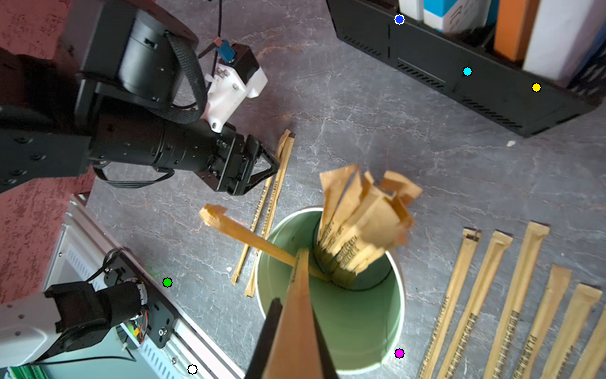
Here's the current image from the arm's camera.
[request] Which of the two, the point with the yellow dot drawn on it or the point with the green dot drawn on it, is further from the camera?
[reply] the point with the green dot drawn on it
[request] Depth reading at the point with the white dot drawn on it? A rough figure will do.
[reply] 15 inches
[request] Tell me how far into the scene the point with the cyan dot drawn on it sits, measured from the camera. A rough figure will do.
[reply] 9 inches
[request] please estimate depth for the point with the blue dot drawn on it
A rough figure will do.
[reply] 8 inches
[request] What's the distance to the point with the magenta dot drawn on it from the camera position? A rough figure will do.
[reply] 11 inches
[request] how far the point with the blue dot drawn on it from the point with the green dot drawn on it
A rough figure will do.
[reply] 20 inches
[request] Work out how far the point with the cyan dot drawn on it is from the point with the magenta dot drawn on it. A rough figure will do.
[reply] 12 inches
